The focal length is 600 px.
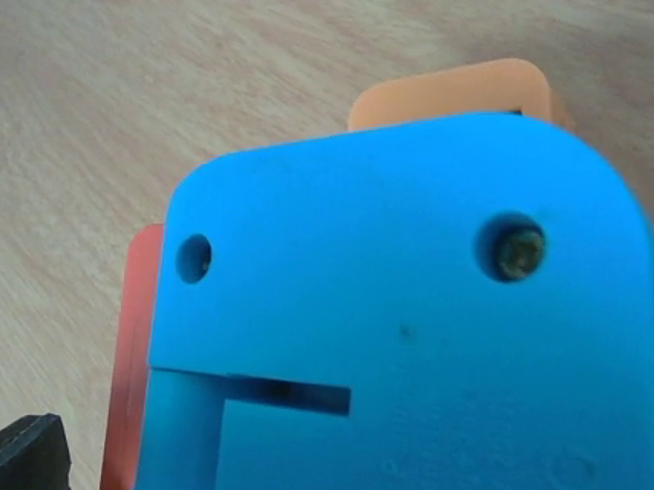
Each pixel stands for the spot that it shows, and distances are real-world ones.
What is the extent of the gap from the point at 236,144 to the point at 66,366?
11.2cm

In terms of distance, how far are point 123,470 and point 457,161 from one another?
2.34 inches

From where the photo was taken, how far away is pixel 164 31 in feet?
0.77

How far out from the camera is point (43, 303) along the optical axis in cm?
24.5

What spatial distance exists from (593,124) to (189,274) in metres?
0.12

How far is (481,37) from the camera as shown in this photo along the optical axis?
0.17m

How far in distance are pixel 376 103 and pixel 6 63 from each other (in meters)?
0.22

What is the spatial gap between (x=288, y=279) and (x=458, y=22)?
13.9 centimetres

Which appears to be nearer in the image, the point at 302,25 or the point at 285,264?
the point at 285,264

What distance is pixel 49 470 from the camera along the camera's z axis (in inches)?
3.43

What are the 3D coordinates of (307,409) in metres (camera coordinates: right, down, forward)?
(-0.002, 0.015, 0.057)

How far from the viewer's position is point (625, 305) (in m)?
0.04

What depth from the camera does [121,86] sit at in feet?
0.79

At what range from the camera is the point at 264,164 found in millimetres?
64

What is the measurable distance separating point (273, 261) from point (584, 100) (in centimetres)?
12.3

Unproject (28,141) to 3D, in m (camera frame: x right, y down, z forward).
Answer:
(-0.136, -0.047, 0.267)

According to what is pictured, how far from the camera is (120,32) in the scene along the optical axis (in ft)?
0.81

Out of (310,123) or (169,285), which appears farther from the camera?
(310,123)

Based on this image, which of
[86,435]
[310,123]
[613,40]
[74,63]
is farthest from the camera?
[74,63]

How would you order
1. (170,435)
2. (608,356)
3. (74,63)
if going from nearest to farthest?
(608,356) < (170,435) < (74,63)

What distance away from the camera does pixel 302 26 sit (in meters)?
0.20

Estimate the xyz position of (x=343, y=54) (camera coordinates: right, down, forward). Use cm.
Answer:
(0.5, -6.1, 19.1)

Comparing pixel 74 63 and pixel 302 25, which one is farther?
pixel 74 63
